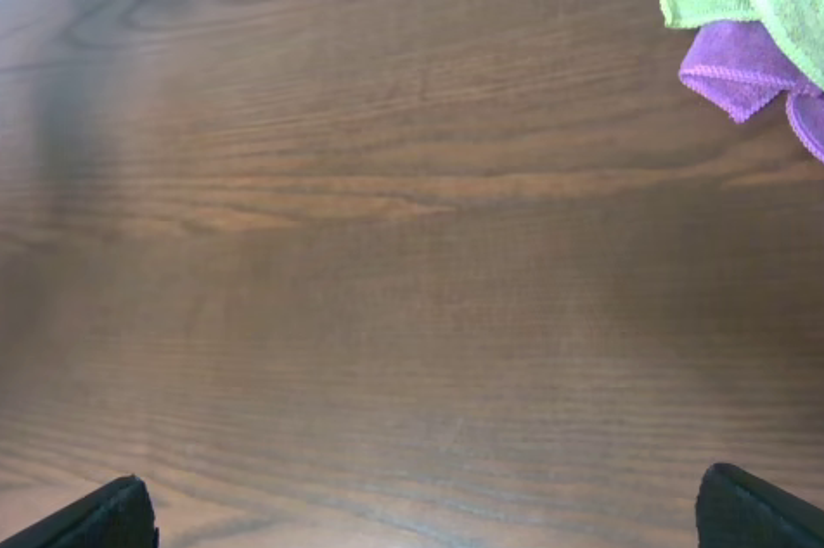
- Test item: indicate whether the cloth located at column 738, row 71 is located left or right of the gripper.
A) right B) left
- A
- Along the gripper's pointing direction, how far is the fingertip plane from the cloth located at column 738, row 71?
A) 45 cm B) 23 cm C) 89 cm
- B
- Gripper-frame vertical error to the cloth located at column 738, row 71?
A) 6 cm up B) 6 cm down
- A
